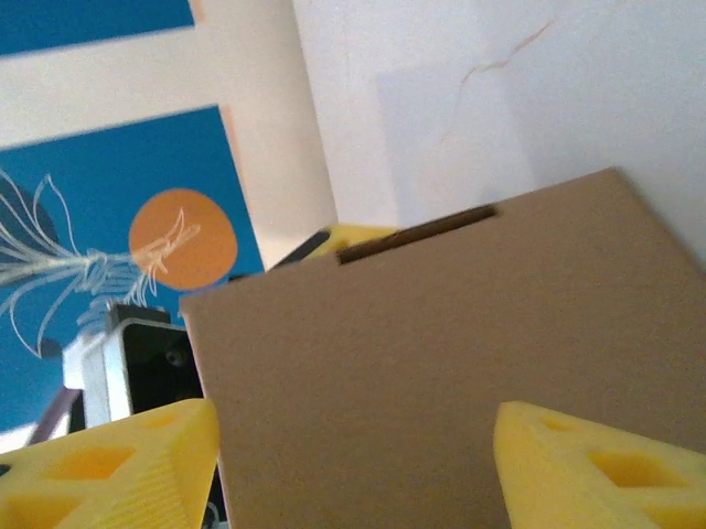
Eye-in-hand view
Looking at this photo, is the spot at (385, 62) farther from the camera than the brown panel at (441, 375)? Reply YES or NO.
YES
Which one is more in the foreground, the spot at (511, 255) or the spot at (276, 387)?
the spot at (276, 387)
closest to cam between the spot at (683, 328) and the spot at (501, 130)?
the spot at (683, 328)
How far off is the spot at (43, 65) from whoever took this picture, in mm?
581 mm
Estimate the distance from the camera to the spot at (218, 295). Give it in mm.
129 mm
